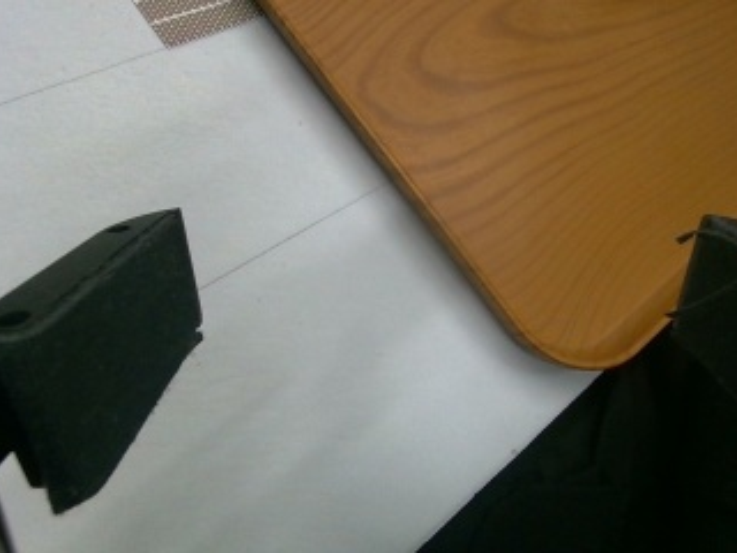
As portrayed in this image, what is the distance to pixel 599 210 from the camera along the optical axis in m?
0.20

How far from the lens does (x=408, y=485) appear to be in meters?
0.16

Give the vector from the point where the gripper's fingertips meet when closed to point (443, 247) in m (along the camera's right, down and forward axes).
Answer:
(0.017, -0.006, 0.083)

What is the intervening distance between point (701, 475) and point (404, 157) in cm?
18.7

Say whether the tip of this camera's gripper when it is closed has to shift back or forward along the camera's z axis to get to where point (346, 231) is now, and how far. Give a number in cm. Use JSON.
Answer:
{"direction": "forward", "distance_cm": 7.7}

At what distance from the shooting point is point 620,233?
8.02 inches

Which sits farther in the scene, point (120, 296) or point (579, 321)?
point (579, 321)

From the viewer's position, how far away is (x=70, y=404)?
6.4cm

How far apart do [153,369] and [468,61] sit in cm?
19.3

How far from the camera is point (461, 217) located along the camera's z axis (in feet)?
0.63

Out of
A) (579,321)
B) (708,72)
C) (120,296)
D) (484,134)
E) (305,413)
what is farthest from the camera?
(708,72)

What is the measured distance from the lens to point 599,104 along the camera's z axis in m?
0.23

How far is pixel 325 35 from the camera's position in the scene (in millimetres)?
209

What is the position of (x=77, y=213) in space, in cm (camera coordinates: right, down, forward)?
(-9.4, -2.1, 16.8)

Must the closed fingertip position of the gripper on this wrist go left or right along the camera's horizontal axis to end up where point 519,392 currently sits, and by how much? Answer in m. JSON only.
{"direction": "right", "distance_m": 0.042}

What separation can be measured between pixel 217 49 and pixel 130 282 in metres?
0.16

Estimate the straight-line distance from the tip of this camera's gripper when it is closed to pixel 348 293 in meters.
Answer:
0.07

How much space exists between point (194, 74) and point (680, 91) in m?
0.23

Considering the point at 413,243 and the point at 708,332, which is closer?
the point at 708,332

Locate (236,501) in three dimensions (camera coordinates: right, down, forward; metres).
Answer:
(-0.038, 0.065, 0.147)

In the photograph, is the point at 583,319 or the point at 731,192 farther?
the point at 731,192

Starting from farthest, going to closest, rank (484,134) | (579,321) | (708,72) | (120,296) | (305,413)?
(708,72), (484,134), (579,321), (305,413), (120,296)

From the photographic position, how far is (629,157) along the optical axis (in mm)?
219

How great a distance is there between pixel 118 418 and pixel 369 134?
0.472ft

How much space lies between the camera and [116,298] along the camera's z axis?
72 mm

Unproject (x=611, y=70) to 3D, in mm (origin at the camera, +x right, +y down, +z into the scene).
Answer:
(119, -101, 235)

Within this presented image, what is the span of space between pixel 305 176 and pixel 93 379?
13.2cm
